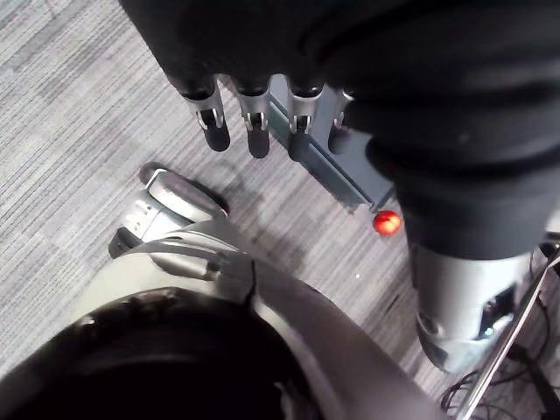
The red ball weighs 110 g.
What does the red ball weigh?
110 g
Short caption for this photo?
Robot hand above a grey floor
Say the depth of the floor at x=79, y=131.
19.6 inches
Need the camera-distance difference: the spot at pixel x=137, y=223 minus the spot at pixel x=432, y=179.
17.7 inches
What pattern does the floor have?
Thin streaky lines
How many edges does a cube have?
12 edges
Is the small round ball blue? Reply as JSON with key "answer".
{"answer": "no"}
Which one is less deep in the scene, the spot at pixel x=541, y=381 or the spot at pixel x=479, y=113?
The spot at pixel x=479, y=113
